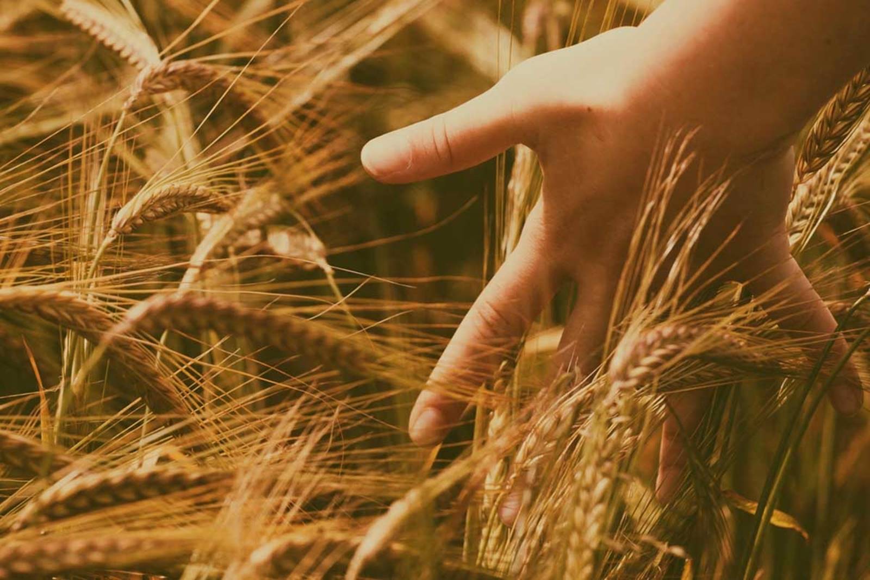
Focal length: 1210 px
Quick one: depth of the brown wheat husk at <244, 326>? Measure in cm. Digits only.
37
